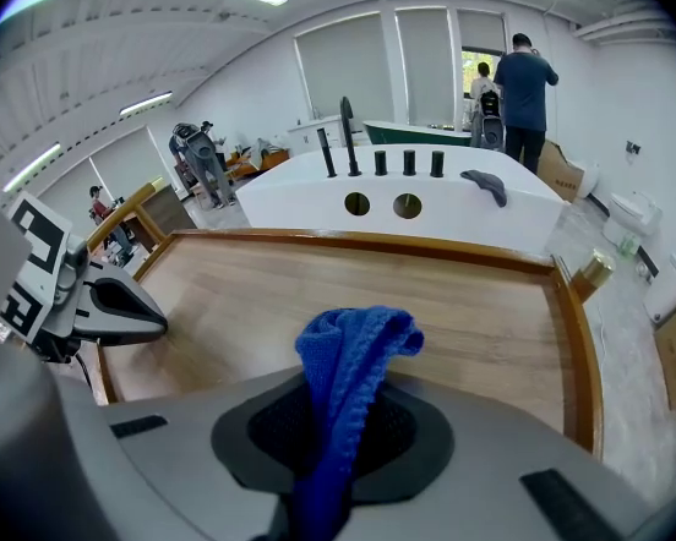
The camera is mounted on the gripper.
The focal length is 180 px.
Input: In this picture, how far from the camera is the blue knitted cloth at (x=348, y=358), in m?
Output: about 0.075 metres
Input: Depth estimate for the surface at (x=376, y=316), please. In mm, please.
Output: about 85 millimetres
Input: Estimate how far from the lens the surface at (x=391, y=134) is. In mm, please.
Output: about 1789 millimetres
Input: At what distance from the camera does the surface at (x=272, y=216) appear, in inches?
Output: about 37.8 inches
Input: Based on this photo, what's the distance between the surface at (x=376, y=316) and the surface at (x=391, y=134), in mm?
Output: about 2383 millimetres
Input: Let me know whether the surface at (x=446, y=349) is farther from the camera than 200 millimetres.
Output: no
